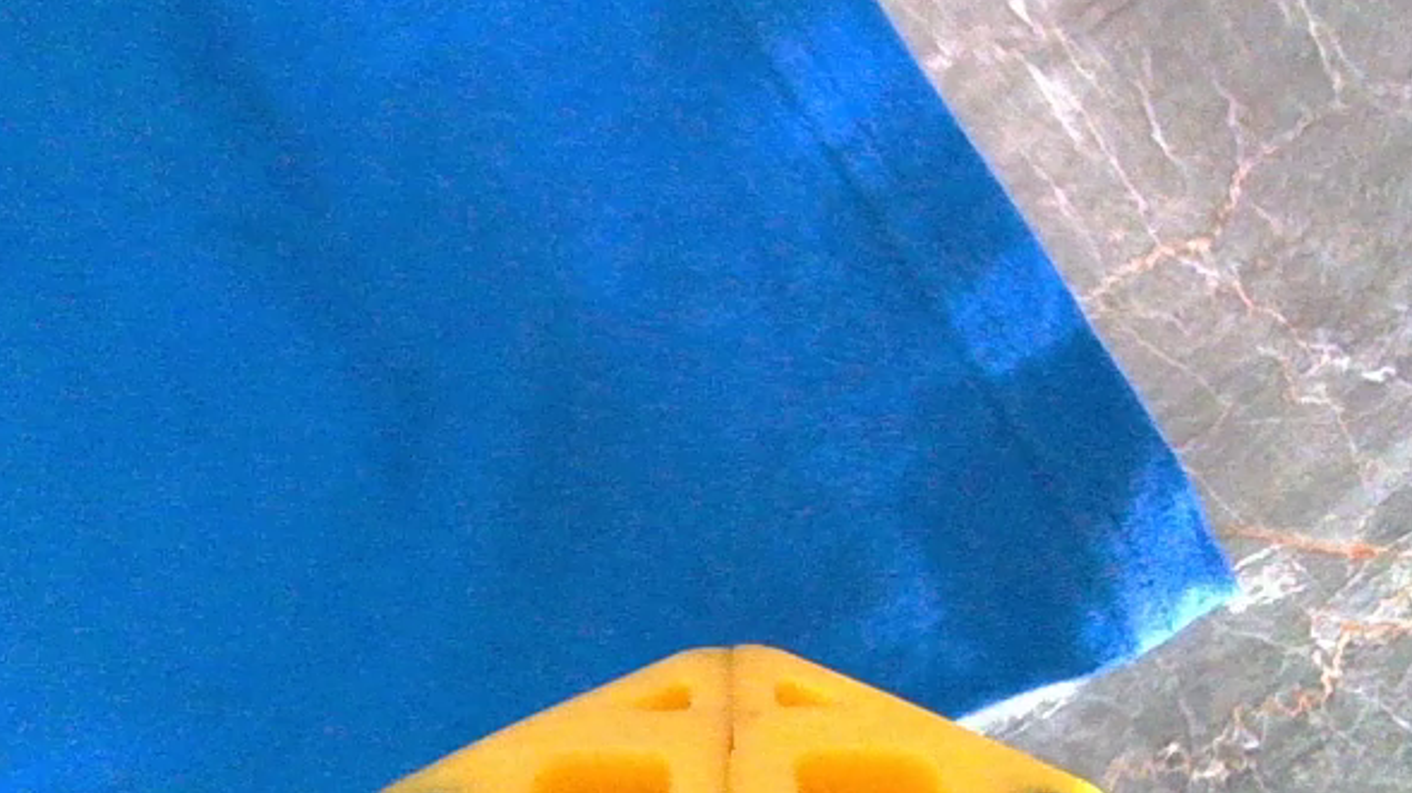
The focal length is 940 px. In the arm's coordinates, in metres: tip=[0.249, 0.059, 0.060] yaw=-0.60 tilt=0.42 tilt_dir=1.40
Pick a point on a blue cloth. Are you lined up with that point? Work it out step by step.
Blue cloth: at (499, 298)
Going straight down, the gripper lands at: (799, 547)
Error right in the picture: about -0.047 m
Error up in the picture: about 0.037 m
Picture right, in the arm's axes = (cos(yaw), sin(yaw)) = (cos(-0.60), sin(-0.60)) = (0.825, -0.565)
Picture up, in the arm's axes = (-sin(yaw), cos(yaw)) = (0.565, 0.825)
Move = error right * picture right + error up * picture up = -0.047 * (0.825, -0.565) + 0.037 * (0.565, 0.825) = (-0.018, 0.057) m
Target = tip + move = (0.249, 0.059) + (-0.018, 0.057) = (0.231, 0.116) m
Length of the move = sqrt((-0.018)^2 + 0.057^2) = 0.060 m
Lined up (within 0.02 m)? 0.060 >= 0.02, so no
